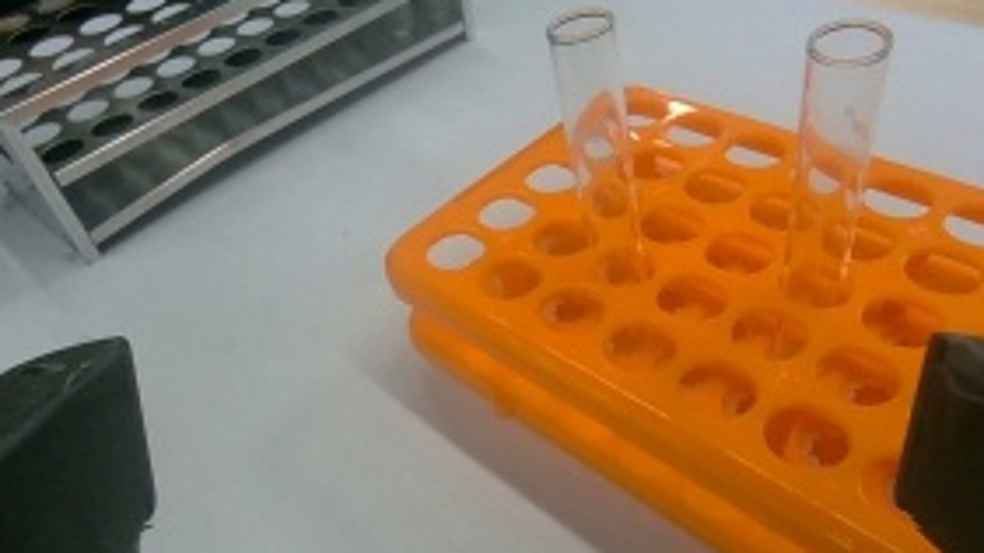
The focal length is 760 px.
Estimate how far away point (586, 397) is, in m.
0.188
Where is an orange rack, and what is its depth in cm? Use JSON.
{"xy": [723, 393], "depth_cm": 18.2}
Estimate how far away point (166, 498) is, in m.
0.241
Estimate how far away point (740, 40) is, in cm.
38.7
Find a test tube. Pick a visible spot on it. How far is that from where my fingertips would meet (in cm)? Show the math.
Where the fingertips would meet: at (528, 411), depth ≈ 11.2 cm
Test tube: at (849, 50), depth ≈ 14.5 cm
Forward = object depth - fingertip depth = 14.5 - 11.2 = 3.3 cm
Right of the fingertips ≈ 6.4 cm
Down from the fingertips ≈ -6.7 cm
Straight-line distance = sqrt(forward^2 + right^2 + down^2) = sqrt(3.3^2 + 6.4^2 + (-6.7)^2) = 9.8 cm
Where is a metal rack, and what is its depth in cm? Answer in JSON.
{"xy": [120, 85], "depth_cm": 33.3}
